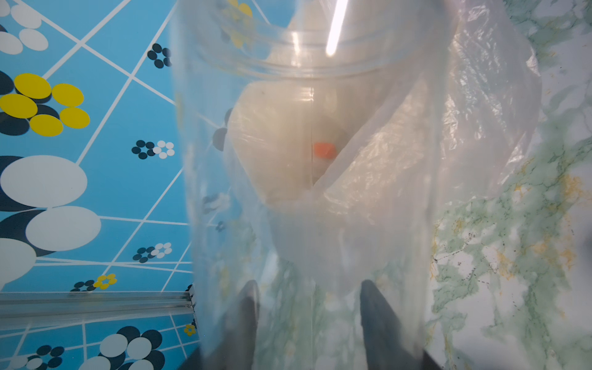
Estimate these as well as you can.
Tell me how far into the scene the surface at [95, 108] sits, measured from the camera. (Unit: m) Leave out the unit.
0.362

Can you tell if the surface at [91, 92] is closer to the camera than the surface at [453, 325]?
Nope

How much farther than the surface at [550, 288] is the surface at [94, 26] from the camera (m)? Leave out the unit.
0.081

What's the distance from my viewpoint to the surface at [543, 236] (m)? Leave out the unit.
0.258

